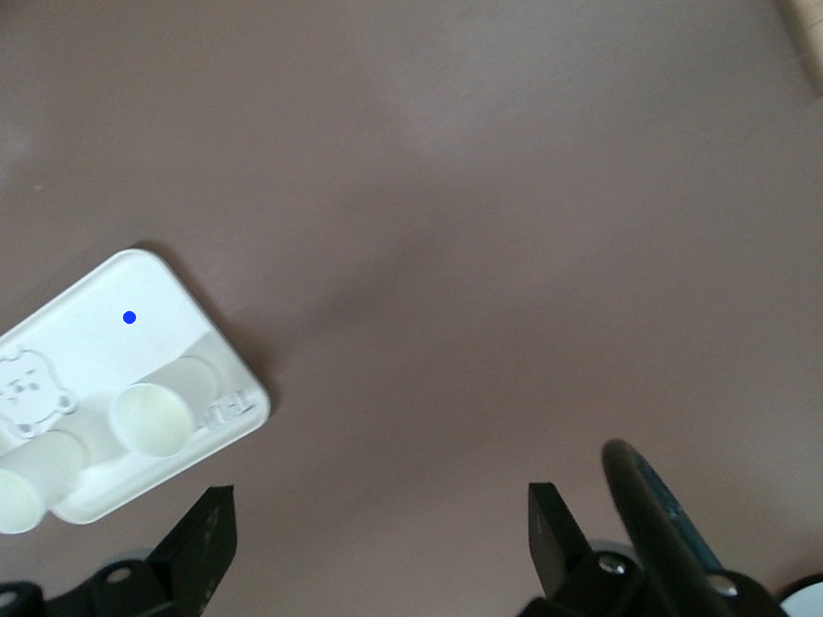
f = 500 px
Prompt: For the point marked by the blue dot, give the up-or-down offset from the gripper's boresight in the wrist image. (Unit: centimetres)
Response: Up 1.5 cm

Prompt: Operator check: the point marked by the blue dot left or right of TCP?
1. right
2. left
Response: 2

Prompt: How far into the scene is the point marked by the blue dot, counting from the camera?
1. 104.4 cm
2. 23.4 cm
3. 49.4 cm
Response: 3

